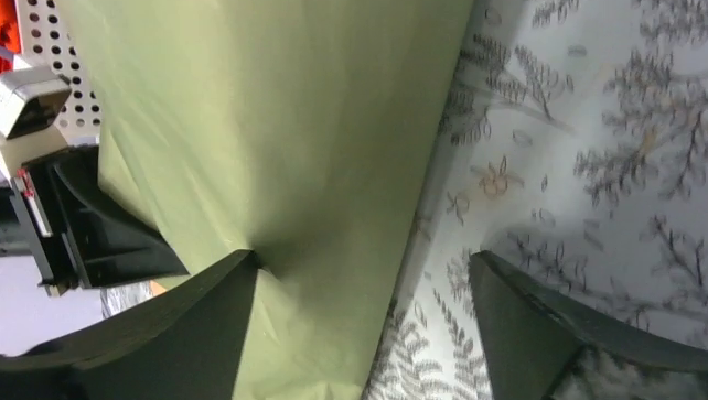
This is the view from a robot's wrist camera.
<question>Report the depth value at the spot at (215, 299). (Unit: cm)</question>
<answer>11.0 centimeters.</answer>
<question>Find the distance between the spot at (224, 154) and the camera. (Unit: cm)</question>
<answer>14.1 centimeters.</answer>
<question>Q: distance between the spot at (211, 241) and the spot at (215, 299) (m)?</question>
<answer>0.069 meters.</answer>
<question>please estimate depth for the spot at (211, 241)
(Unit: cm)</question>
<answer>17.5 centimeters.</answer>
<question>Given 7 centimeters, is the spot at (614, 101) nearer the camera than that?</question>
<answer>No.</answer>
